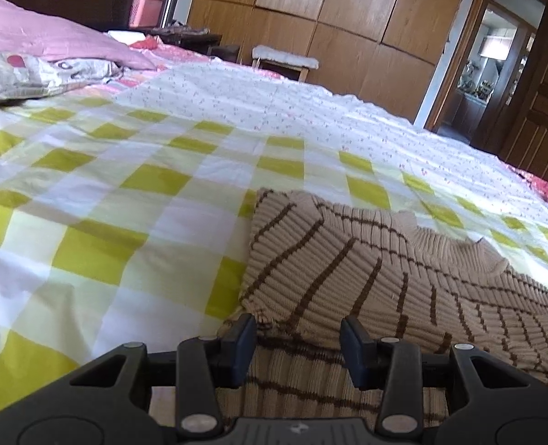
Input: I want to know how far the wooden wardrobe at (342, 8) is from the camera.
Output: About 180 centimetres.
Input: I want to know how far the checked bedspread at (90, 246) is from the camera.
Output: About 20 centimetres.
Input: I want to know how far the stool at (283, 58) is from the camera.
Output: About 174 centimetres.
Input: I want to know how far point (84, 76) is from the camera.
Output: About 56 centimetres.
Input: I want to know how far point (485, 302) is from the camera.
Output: About 27 centimetres.
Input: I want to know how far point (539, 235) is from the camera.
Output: About 51 centimetres.
